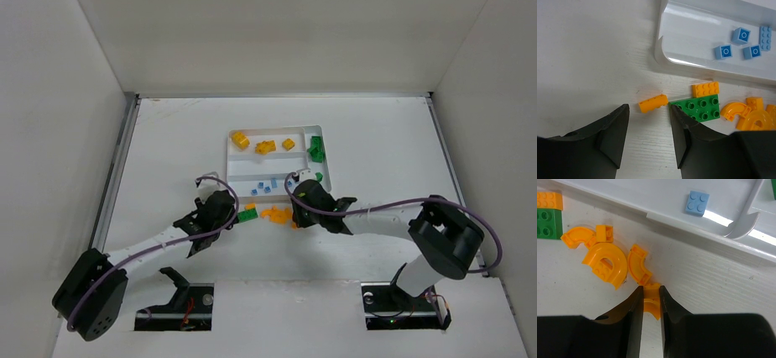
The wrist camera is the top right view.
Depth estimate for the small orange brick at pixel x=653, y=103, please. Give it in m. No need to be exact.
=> About 0.16 m.
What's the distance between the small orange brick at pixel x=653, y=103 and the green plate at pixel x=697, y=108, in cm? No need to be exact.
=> About 6 cm.
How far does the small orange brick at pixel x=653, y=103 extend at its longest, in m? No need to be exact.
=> About 0.03 m.
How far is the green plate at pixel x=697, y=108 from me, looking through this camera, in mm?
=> About 177 mm.
